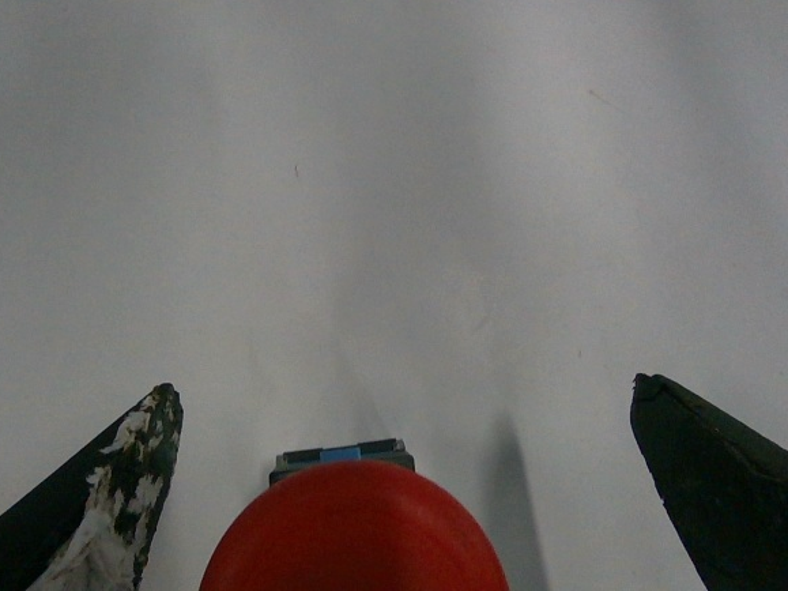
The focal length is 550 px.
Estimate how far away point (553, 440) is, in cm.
13.1
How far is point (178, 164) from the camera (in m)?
0.15
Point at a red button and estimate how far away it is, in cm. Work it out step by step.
Position in the image: (355, 530)
Edge pixels: (230, 525), (479, 525)
Size in pixels = 479 - 230 = 249 px
True size: about 3.1 cm
Depth = focal length * true size / size in pixels = 550 * 3.1 / 249 = 6.8 cm
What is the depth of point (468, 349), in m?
0.14
